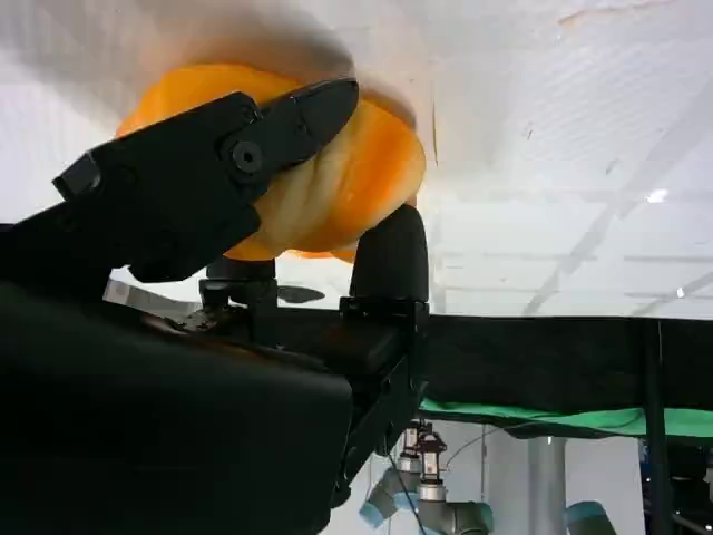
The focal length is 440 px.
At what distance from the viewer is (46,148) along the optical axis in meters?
0.20

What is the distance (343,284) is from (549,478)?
4.178ft

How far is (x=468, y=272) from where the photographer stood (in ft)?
1.05

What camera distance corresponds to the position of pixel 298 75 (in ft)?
0.45

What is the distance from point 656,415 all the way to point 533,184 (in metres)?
0.64

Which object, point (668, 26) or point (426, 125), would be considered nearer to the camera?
point (668, 26)

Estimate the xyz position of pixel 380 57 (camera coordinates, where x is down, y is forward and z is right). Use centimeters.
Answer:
(-6.2, 12.6, 0.7)

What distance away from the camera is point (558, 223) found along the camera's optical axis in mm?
225

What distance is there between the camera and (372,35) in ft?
0.39

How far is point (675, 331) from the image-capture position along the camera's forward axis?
672 millimetres

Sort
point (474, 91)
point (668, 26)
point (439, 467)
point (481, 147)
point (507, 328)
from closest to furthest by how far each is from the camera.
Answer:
point (668, 26)
point (474, 91)
point (481, 147)
point (507, 328)
point (439, 467)

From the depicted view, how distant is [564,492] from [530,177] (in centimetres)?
147.3

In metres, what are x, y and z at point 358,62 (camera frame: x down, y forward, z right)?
(-0.062, 0.129, 0.000)

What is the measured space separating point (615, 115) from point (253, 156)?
0.12 meters

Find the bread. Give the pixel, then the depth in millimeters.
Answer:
[344,178], 127 millimeters

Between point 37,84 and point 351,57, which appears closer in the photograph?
point 351,57

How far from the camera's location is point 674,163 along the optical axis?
162 millimetres

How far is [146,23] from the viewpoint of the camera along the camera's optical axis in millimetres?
121
